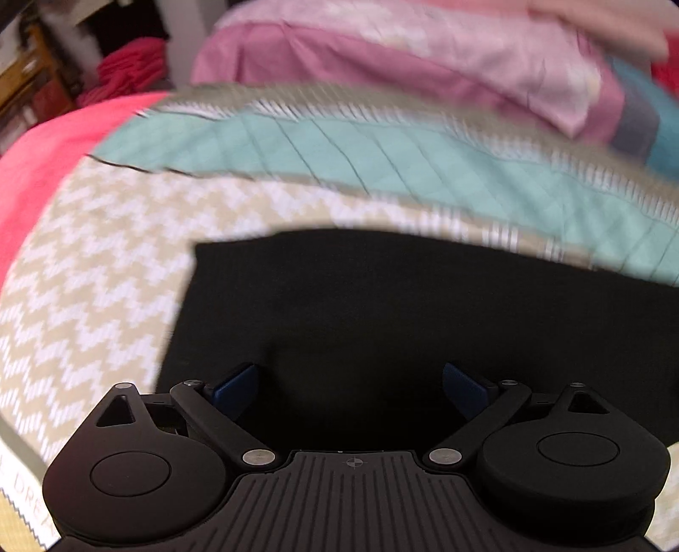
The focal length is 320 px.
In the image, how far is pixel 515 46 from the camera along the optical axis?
1.509 feet

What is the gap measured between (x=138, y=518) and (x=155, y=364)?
0.159 meters

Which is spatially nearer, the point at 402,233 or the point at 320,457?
the point at 320,457

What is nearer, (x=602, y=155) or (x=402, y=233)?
(x=402, y=233)

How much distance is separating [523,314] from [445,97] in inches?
23.36

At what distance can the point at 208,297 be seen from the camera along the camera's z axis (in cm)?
18.0

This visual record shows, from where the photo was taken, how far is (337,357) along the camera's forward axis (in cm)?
15.7

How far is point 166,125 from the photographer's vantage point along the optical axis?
25.8 cm

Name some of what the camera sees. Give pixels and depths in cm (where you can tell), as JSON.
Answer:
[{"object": "beige-and-white zigzag cover", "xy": [93, 272], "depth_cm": 19.3}, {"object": "pink blanket", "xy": [47, 153]}, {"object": "teal quilted band", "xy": [382, 153]}]

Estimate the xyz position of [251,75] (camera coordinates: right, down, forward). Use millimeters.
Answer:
(-249, -530, 633)

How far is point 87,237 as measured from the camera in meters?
0.201

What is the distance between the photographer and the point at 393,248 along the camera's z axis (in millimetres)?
181

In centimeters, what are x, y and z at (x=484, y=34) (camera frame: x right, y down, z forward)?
(30.1, -56.8, 49.2)

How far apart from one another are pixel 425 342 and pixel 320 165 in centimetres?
14.0

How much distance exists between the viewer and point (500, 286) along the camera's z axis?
169 millimetres

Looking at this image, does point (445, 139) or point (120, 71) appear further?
point (120, 71)

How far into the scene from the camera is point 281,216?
200 mm
